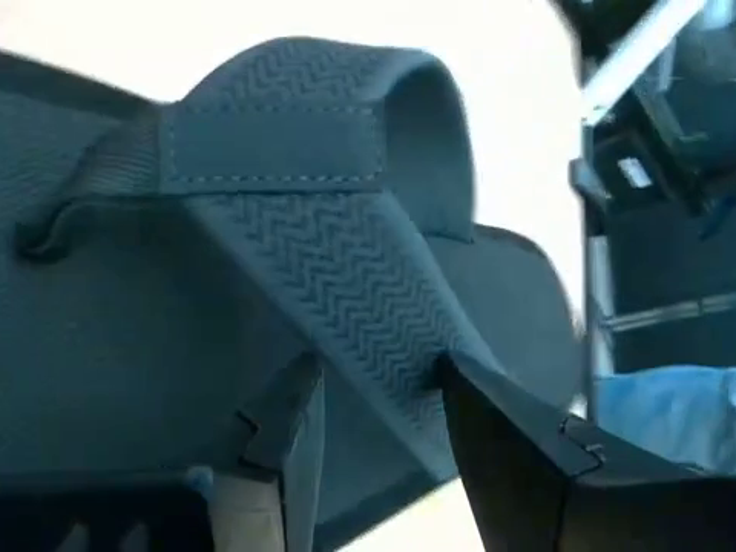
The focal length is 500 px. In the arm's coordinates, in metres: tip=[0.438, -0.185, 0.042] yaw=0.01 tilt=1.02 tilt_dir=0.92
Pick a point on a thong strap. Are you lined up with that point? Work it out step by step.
Thong strap: at (373, 361)
Spot straight below the gripper: (385, 368)
Gap right in the picture: about -0.009 m
Gap up in the picture: about -0.001 m
Picture right, in the arm's axes = (cos(yaw), sin(yaw)) = (cos(0.01), sin(0.01)) = (1.000, 0.010)
Picture up, in the arm's axes = (-sin(yaw), cos(yaw)) = (-0.010, 1.000)
Move = gap right * picture right + gap up * picture up = -0.009 * (1.000, 0.010) + (-0.001) * (-0.010, 1.000) = (-0.009, -0.001) m
Target = tip + move = (0.438, -0.185) + (-0.009, -0.001) = (0.429, -0.186) m
Length of the move = sqrt((-0.009)^2 + (-0.001)^2) = 0.009 m
Lined up (within 0.02 m)? 0.009 < 0.02, so yes
